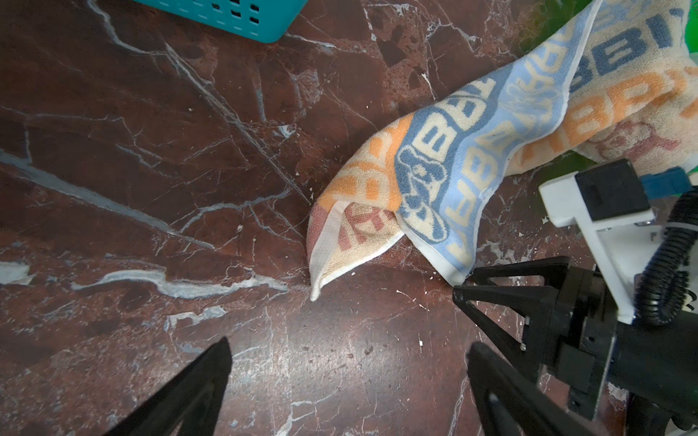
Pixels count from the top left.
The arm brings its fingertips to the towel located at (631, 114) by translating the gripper 11.4 inches right, 2.5 inches up and 7.9 inches forward.
